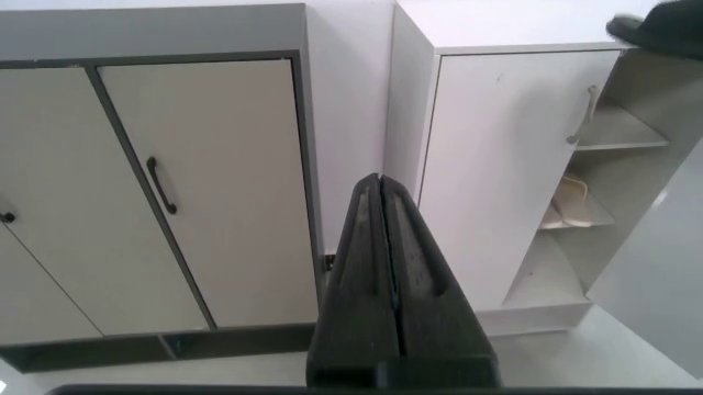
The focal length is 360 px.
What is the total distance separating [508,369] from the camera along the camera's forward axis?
908 millimetres

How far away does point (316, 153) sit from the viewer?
868 millimetres

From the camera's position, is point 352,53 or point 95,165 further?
point 352,53

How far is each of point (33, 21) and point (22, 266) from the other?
0.423 metres

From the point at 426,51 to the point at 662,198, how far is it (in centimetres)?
56.5

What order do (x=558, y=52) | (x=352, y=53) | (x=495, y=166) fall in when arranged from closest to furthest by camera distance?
(x=558, y=52)
(x=495, y=166)
(x=352, y=53)

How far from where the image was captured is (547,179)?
609 millimetres

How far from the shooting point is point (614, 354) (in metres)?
0.942

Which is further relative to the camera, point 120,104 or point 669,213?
point 669,213

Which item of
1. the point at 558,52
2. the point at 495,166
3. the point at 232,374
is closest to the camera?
the point at 558,52

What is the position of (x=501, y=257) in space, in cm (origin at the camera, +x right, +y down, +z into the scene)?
(31.0, 11.5, 73.8)

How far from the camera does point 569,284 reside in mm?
926

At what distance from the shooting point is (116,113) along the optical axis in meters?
0.481

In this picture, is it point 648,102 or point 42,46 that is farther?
point 648,102

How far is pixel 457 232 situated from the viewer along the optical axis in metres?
0.676

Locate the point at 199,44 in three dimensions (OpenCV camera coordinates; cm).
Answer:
(-20.2, -20.9, 47.2)

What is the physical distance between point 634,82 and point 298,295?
84.1 cm

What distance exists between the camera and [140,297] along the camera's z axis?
73.2 centimetres

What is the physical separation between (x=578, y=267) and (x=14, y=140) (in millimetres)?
1172

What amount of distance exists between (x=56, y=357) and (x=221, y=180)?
0.746m

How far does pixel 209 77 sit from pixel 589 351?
1107 mm

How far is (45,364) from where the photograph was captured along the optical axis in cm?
89.1

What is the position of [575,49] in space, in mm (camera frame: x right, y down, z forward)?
(294, -200, 467)
